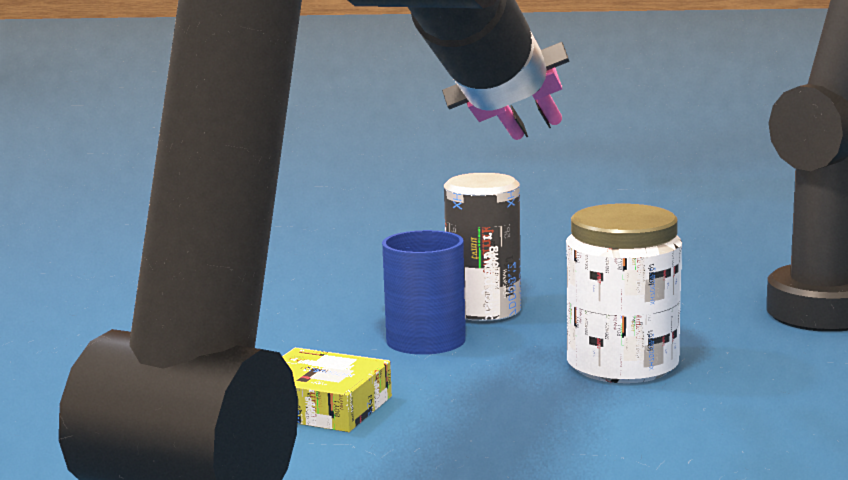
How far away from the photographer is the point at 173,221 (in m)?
0.555

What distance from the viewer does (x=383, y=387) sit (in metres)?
1.001

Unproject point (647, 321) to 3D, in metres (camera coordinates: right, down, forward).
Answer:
(0.169, 0.062, 1.009)

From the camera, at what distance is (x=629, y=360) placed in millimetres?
1016

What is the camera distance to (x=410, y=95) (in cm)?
228.6

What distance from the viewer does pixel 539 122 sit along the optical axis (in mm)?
2023

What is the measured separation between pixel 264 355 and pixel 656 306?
0.513 m

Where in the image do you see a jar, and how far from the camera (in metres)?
[623, 292], 1.001 metres

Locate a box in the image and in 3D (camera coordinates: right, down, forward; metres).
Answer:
[338,387], at (-0.062, 0.106, 0.959)

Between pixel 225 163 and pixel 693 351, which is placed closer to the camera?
pixel 225 163

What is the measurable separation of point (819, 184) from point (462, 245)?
301mm

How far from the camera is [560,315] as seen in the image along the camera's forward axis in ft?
3.877

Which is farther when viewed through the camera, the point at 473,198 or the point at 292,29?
the point at 473,198

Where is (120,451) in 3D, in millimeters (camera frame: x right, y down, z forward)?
(-124, 86, 544)

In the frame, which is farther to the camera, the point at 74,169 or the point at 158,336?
the point at 74,169

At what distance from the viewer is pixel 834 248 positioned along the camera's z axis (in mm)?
1117

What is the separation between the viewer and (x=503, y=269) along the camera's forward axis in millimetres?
1154

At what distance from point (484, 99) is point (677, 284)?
25.7 cm

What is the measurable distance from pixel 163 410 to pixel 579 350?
0.547 meters
